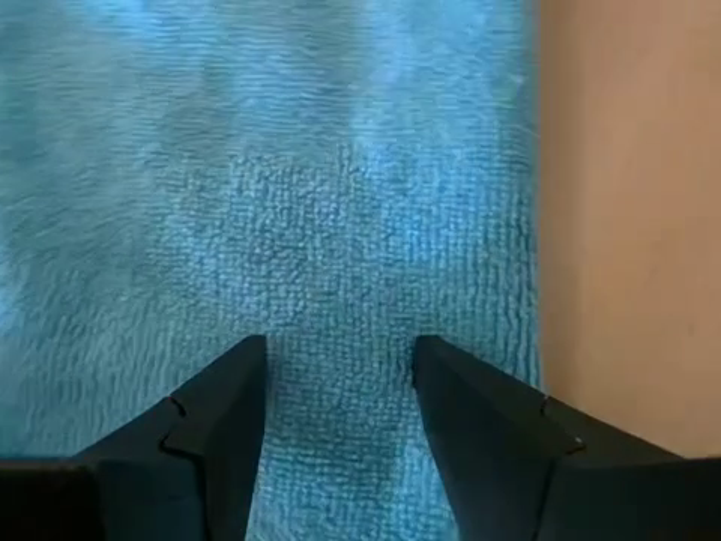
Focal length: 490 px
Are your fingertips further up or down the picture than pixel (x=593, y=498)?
In the picture, the fingertips appear further up.
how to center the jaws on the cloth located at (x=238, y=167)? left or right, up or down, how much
2.7 cm left and 3.8 cm up, then it's aligned.
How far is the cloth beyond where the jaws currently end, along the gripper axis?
I'd say 3.1 cm.
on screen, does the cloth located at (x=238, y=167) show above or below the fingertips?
In the picture, the cloth located at (x=238, y=167) is above the fingertips.
